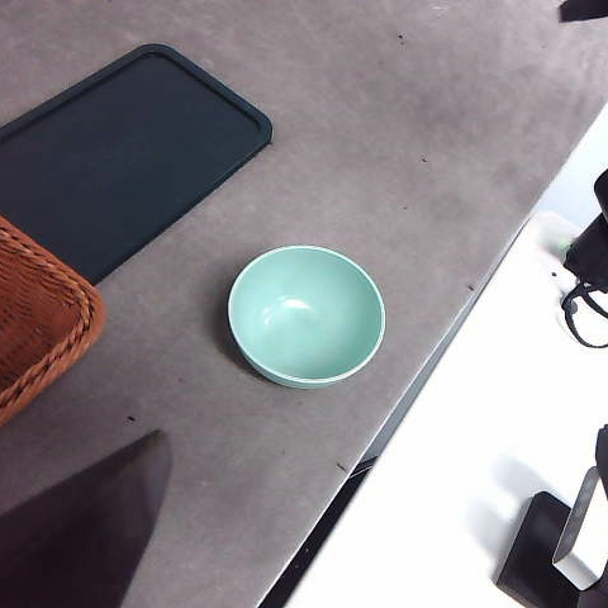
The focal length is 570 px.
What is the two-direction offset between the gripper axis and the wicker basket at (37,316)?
You'd move 0.251 meters left and 0.081 meters down.
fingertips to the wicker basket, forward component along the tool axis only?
Approximately 0.280 meters.
